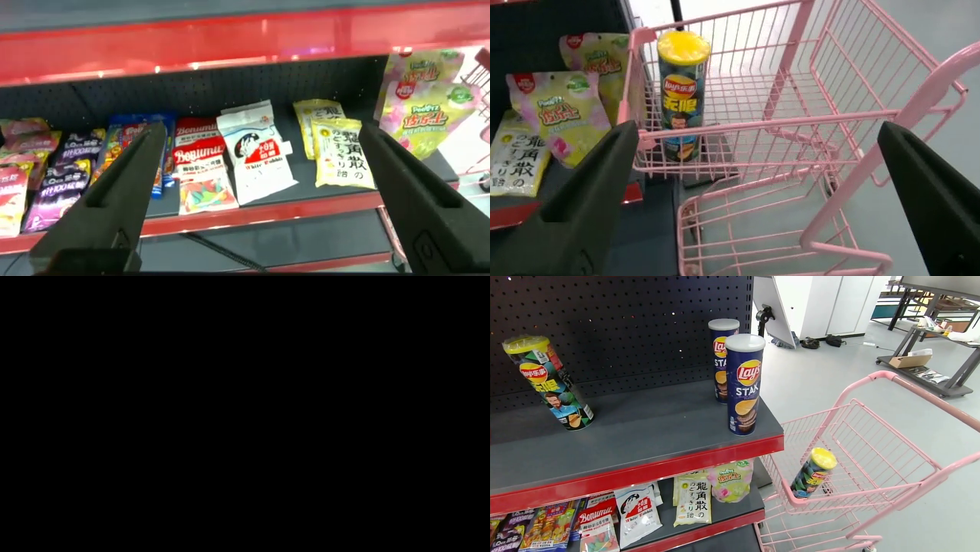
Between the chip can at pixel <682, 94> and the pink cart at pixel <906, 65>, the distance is 173.7 cm.
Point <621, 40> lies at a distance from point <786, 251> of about 83.7 cm.
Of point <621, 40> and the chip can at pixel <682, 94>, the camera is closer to the chip can at pixel <682, 94>.
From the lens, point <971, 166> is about 133.9 cm away.
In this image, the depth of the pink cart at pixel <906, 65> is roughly 177.6 cm.
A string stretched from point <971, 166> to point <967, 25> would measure 131.8 cm.
